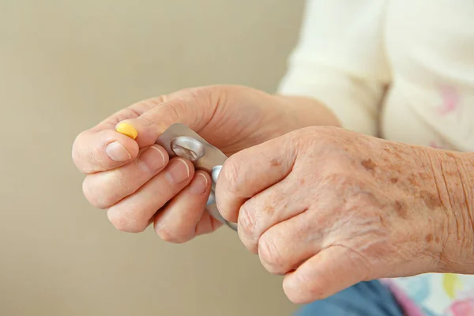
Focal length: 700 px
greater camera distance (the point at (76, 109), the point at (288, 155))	The point at (76, 109).
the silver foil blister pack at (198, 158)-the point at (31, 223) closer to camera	The silver foil blister pack at (198, 158).
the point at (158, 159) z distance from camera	11.1 inches.
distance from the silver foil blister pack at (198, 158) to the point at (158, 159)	0.7 inches.
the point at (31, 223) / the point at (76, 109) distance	2.9 inches.
